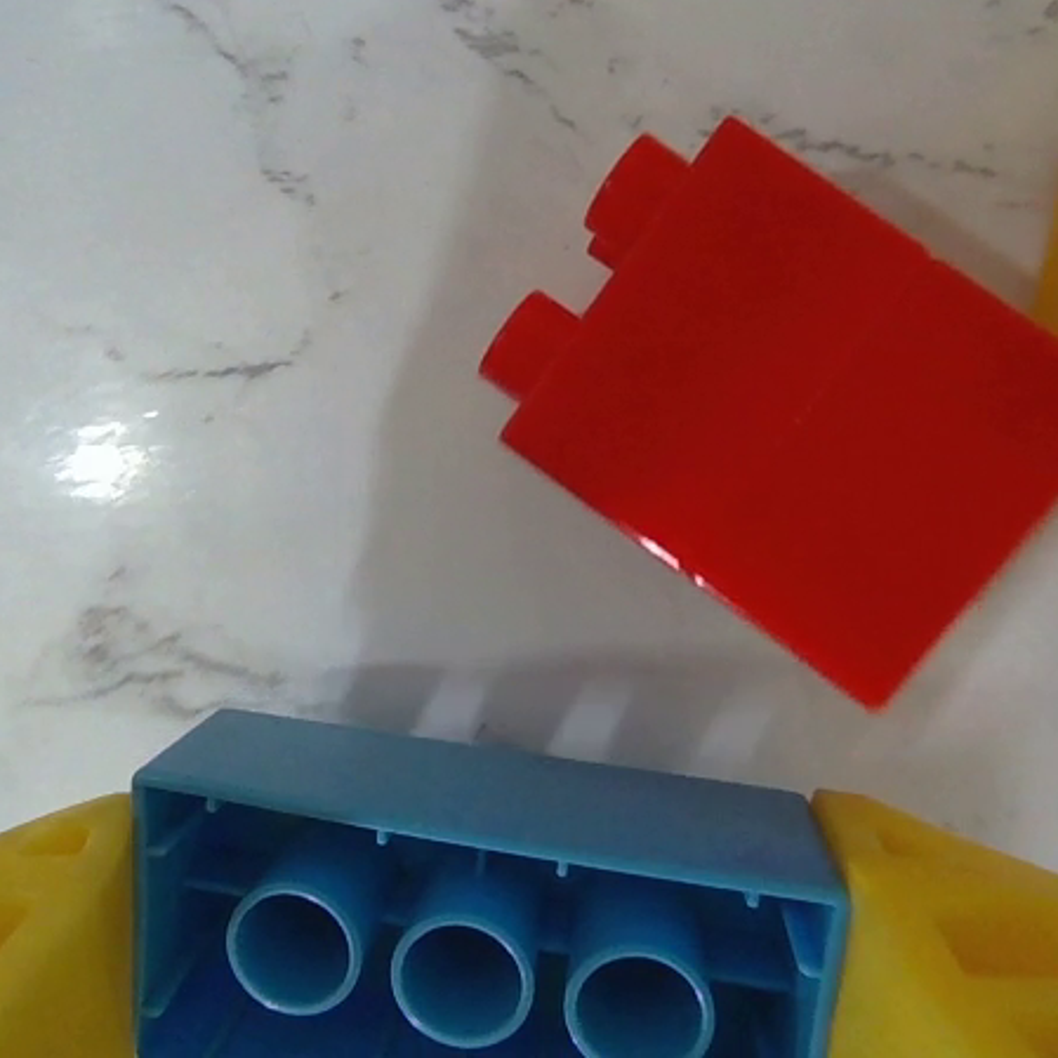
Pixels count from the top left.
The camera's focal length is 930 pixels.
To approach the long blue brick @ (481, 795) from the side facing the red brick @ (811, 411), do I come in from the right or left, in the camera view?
right
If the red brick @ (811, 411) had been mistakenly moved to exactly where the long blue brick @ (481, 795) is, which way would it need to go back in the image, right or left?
right
